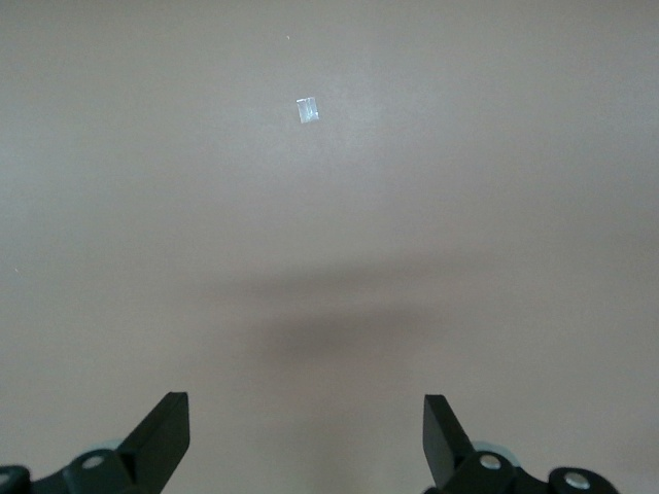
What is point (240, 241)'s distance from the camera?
56.0cm

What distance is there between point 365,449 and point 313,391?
0.126 meters

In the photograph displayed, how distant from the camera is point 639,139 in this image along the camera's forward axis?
52.5cm

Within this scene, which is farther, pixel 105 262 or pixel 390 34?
pixel 105 262

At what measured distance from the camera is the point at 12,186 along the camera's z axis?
0.551m

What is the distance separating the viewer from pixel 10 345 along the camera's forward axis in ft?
1.958

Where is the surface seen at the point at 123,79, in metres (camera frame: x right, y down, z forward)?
(-0.277, -0.227, 0.522)

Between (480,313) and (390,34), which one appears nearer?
(390,34)

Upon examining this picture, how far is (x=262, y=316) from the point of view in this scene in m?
0.581

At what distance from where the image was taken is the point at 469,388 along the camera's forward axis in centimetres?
59.6

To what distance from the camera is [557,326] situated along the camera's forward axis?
0.576 metres

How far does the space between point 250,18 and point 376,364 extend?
504mm

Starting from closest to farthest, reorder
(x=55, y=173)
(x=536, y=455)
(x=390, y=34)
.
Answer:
(x=390, y=34) < (x=55, y=173) < (x=536, y=455)

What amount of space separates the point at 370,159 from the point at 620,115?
333mm

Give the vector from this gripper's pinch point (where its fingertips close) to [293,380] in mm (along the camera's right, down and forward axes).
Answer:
(-48, 131, 435)

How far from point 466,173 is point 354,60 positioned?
21.0cm

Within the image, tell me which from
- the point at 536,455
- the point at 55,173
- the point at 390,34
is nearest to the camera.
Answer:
the point at 390,34

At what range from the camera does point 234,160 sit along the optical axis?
53.9cm

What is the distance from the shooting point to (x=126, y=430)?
620 mm

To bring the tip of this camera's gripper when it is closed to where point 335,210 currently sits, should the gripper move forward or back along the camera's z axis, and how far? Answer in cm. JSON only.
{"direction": "forward", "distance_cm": 38.5}

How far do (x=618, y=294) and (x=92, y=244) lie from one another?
0.755 m

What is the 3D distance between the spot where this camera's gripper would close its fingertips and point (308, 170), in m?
0.414

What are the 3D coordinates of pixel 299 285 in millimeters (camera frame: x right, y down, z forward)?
(-48, 49, 571)

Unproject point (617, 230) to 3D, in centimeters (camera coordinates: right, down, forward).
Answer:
(39.4, -3.0, 54.8)

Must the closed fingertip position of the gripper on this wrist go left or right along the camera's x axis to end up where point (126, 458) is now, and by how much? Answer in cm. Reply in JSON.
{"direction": "left", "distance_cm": 4.9}

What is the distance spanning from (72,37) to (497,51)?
54.9cm
